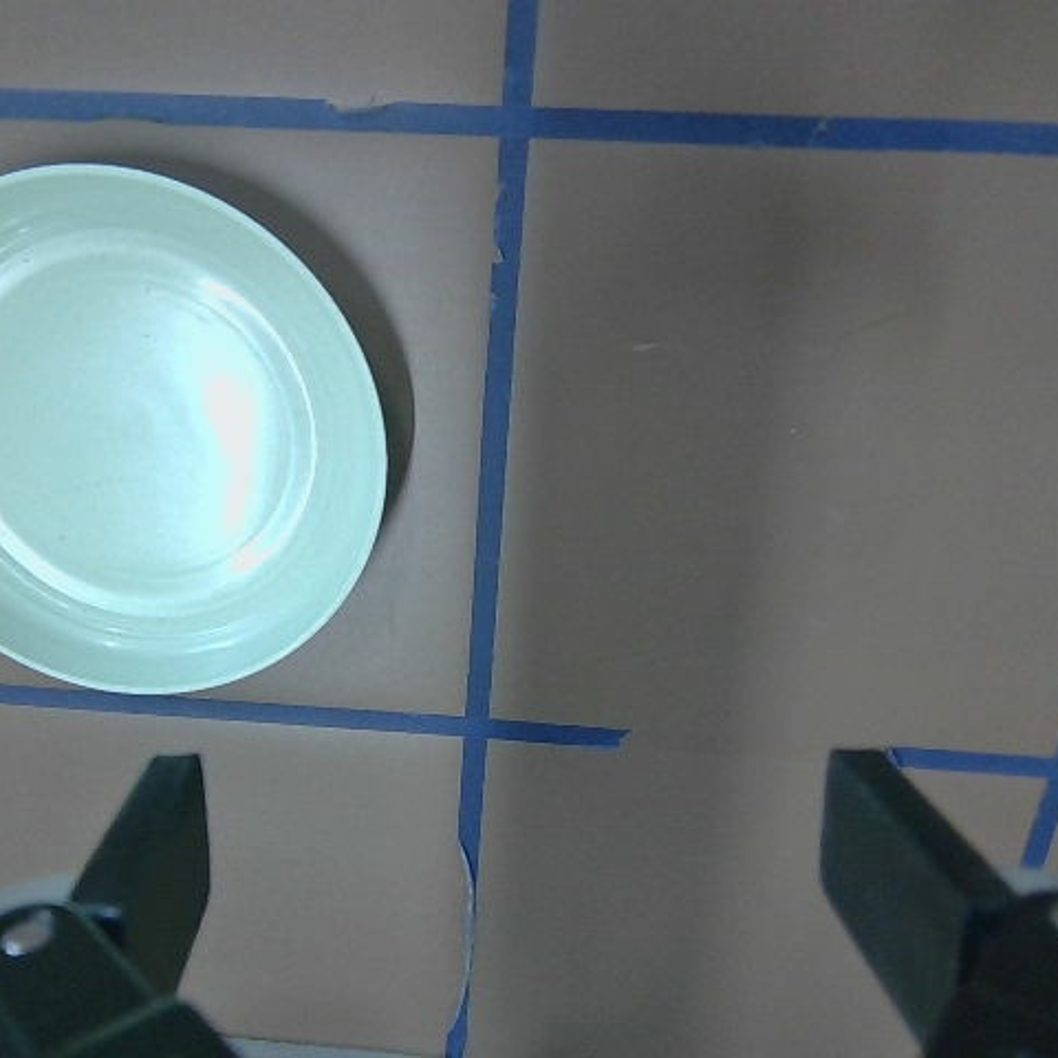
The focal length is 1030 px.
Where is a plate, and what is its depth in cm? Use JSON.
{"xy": [115, 417], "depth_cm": 38.9}
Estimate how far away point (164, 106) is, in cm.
35.0
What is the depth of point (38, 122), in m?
0.356
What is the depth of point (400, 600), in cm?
41.4
